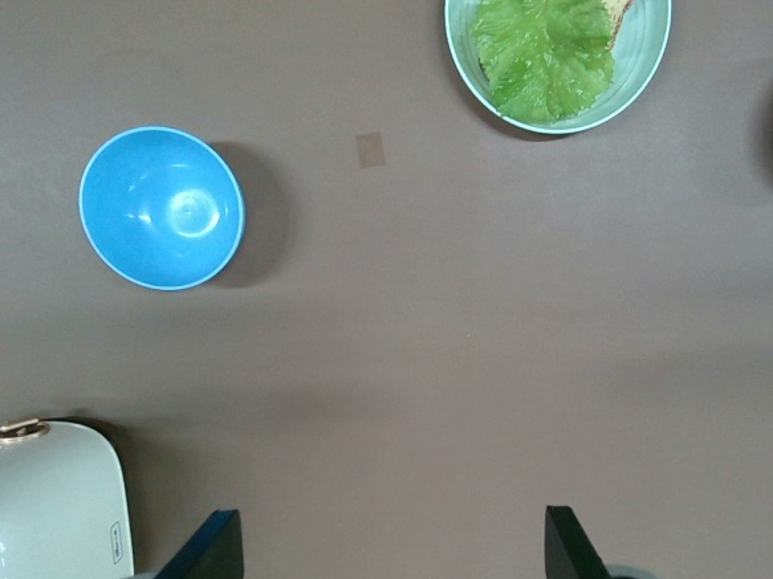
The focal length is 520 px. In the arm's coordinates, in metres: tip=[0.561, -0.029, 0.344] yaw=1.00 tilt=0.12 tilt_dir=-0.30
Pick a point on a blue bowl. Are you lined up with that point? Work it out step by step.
Blue bowl: pixel (161, 198)
Where the gripper would land: (406, 314)
Gap right in the image ~ -0.223 m
Gap up in the image ~ 0.116 m
Image right, in the arm's axes = (cos(yaw), sin(yaw)) = (cos(1.00), sin(1.00)) = (0.540, 0.841)
Image up, in the arm's axes = (-sin(yaw), cos(yaw)) = (-0.841, 0.540)
Move = gap right * image right + gap up * image up = -0.223 * (0.540, 0.841) + 0.116 * (-0.841, 0.540) = (-0.218, -0.125) m
Goal = tip + move = (0.561, -0.029) + (-0.218, -0.125) = (0.343, -0.154) m
Distance to move = sqrt((-0.218)**2 + (-0.125)**2) = 0.251 m
Lined up (within 0.02 m)? 0.251 >= 0.02, so no
